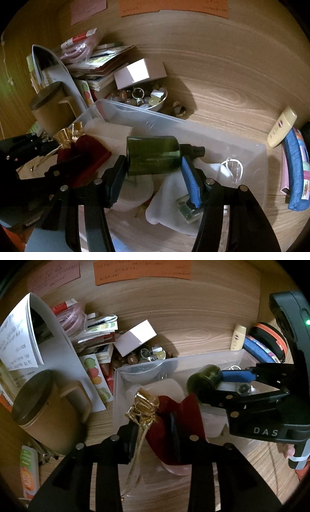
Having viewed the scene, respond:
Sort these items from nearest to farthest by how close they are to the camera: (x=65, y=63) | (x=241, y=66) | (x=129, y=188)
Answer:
(x=129, y=188) < (x=241, y=66) < (x=65, y=63)

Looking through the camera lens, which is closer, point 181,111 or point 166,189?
point 166,189

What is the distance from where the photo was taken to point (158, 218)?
3.85 inches

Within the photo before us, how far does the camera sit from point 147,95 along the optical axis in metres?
0.206

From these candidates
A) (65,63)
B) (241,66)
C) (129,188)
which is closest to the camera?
(129,188)

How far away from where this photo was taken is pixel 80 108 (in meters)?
0.206

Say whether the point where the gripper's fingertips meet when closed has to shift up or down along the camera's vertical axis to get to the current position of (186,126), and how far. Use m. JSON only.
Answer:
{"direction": "up", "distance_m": 0.039}

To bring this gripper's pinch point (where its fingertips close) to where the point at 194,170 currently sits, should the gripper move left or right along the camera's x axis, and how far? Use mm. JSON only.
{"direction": "right", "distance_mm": 32}

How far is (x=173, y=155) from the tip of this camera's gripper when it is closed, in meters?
0.028

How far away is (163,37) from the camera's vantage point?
0.173 m

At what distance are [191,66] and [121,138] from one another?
178 millimetres

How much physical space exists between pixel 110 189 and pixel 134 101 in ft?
0.505

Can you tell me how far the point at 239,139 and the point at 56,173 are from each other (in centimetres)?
19.3

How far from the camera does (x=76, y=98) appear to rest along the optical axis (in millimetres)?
191

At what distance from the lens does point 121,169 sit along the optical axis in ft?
0.310

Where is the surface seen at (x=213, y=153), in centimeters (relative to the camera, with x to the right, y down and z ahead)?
(8.0, 3.3, 14.4)

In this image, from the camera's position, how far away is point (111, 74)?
0.633 ft

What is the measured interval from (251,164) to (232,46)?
18.7 centimetres

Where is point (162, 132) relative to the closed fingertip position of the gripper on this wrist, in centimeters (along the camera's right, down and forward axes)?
(1.1, -3.2, 3.5)

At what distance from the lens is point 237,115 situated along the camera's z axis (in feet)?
0.711

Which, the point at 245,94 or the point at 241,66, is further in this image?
the point at 245,94

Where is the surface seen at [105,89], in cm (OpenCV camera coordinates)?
(-8.7, -7.3, 20.0)

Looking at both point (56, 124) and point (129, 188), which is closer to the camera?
point (129, 188)

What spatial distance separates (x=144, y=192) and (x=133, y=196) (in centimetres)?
1.4

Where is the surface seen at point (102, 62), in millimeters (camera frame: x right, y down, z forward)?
(-77, -104, 152)

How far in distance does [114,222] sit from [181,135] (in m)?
0.151

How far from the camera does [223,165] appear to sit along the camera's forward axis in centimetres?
12.4
